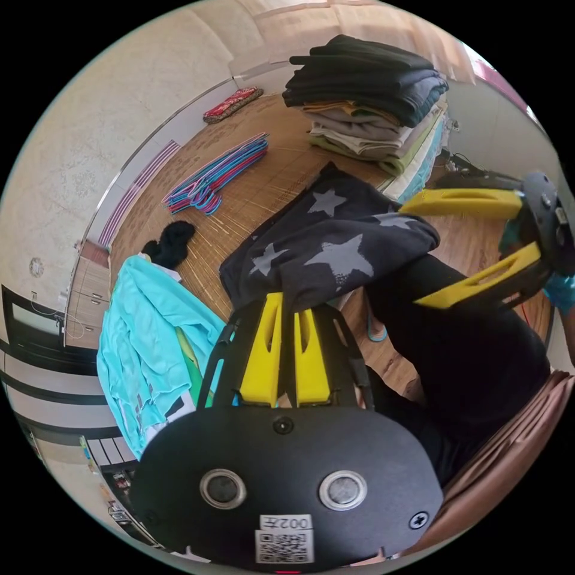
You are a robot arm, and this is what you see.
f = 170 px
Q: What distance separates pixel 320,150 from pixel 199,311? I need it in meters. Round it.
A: Approx. 0.55 meters
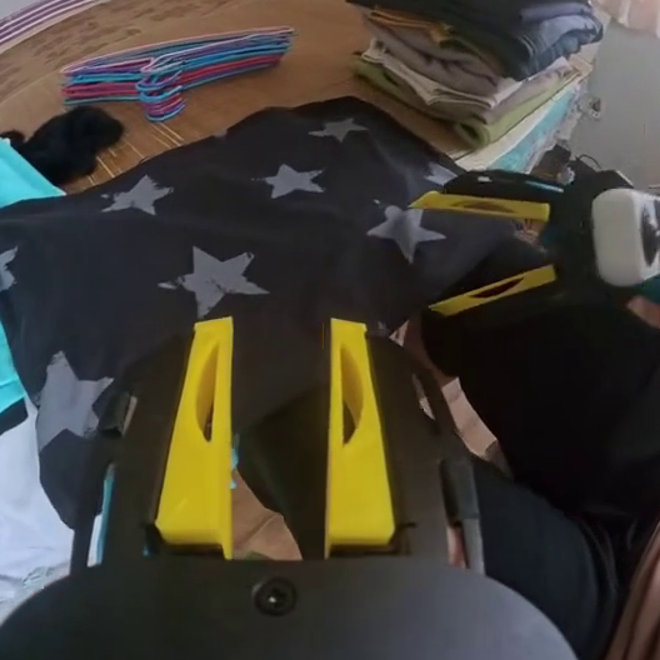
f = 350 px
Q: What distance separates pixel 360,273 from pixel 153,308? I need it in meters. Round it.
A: Approx. 0.18 meters
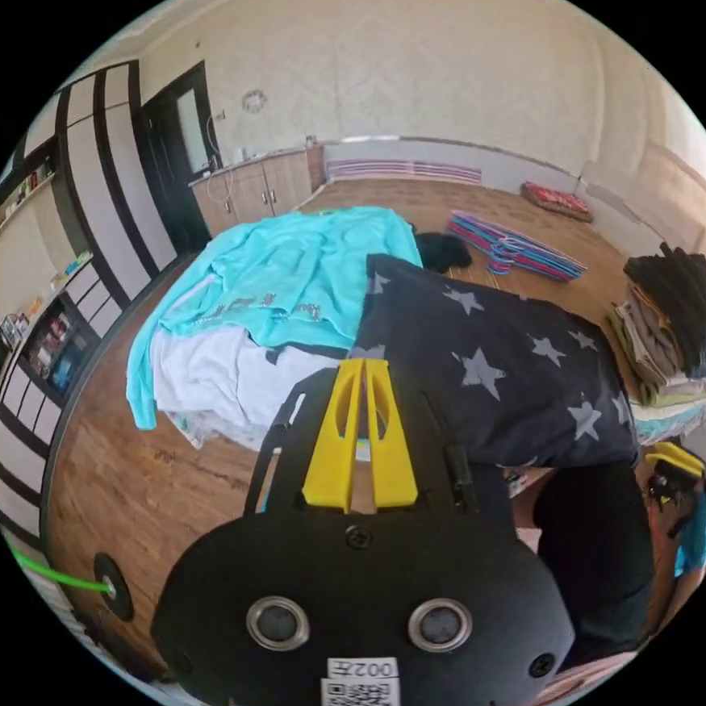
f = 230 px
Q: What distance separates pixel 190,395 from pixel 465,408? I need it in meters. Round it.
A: Approx. 0.45 meters
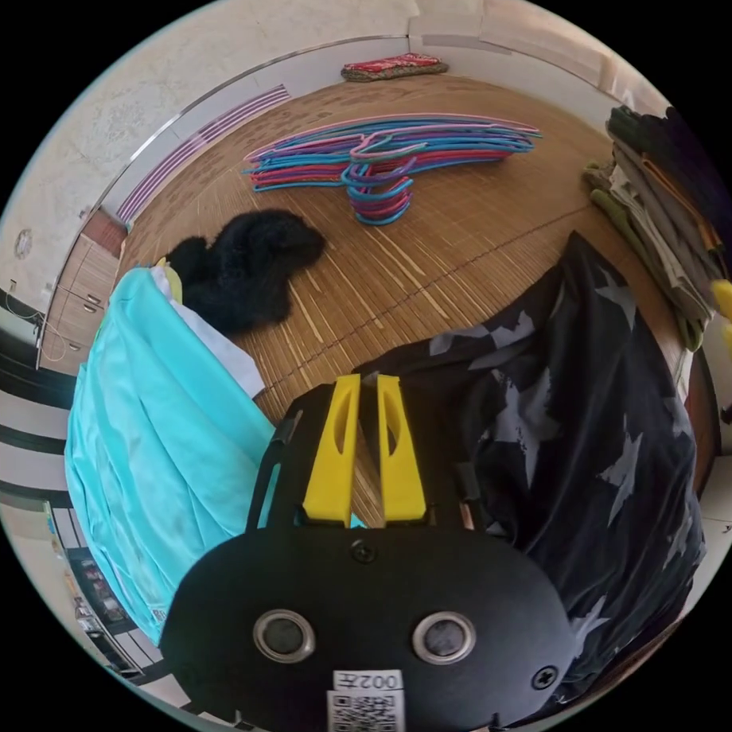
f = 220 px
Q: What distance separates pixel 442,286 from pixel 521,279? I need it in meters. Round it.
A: Approx. 0.09 meters
